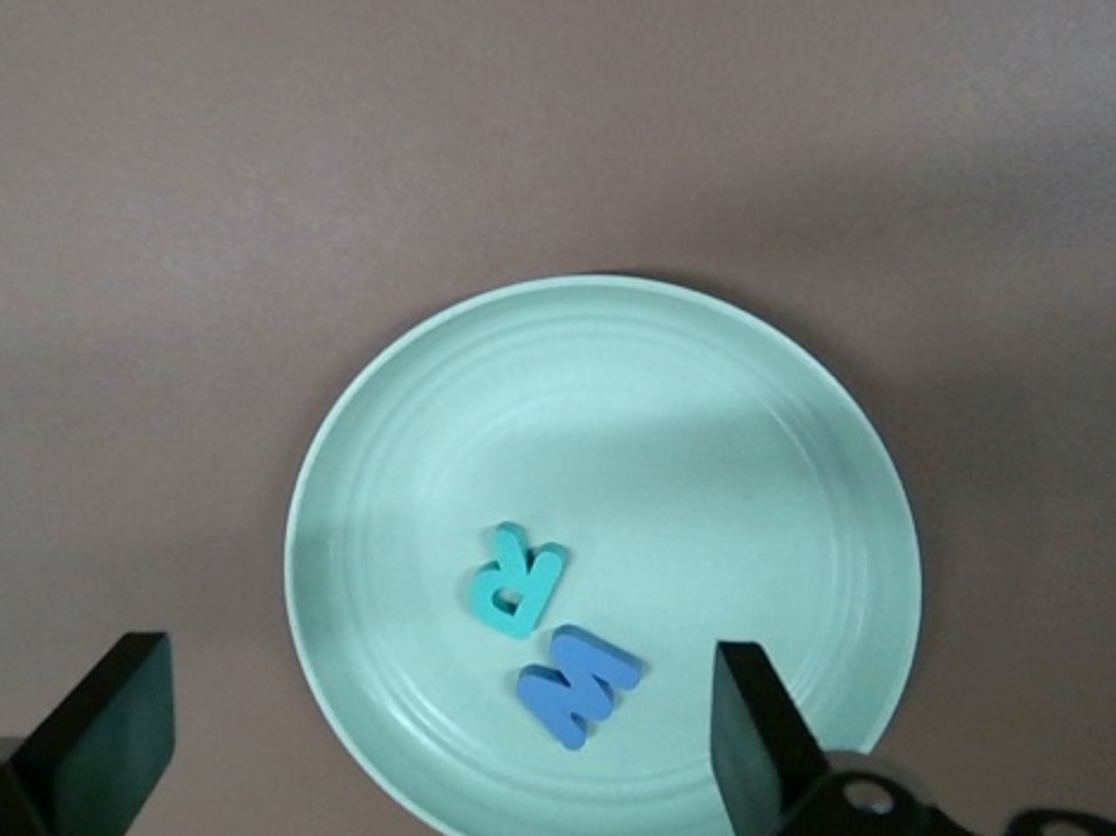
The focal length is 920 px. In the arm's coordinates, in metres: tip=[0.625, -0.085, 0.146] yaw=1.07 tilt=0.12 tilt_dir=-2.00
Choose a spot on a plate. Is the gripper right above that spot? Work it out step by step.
Plate: at (629, 422)
Going straight down, the gripper lands at: (523, 481)
Error right in the picture ≈ 0.035 m
Error up in the picture ≈ 0.021 m
Picture right, in the arm's axes = (cos(yaw), sin(yaw)) = (cos(1.07), sin(1.07)) = (0.480, 0.877)
Picture up, in the arm's axes = (-sin(yaw), cos(yaw)) = (-0.877, 0.480)
Move = error right × picture right + error up × picture up = 0.035 × (0.480, 0.877) + 0.021 × (-0.877, 0.480) = (-0.002, 0.041) m
Goal = tip + move = (0.625, -0.085) + (-0.002, 0.041) = (0.623, -0.044) m
Length of the move = √((-0.002)² + 0.041²) = 0.041 m
Lined up (within 0.02 m)? 0.041 ≥ 0.02, so no
